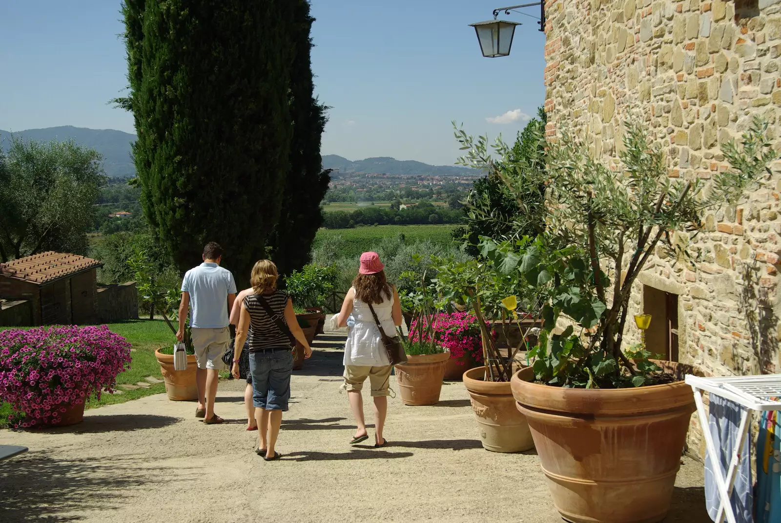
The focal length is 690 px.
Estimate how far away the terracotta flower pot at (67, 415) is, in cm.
684.4
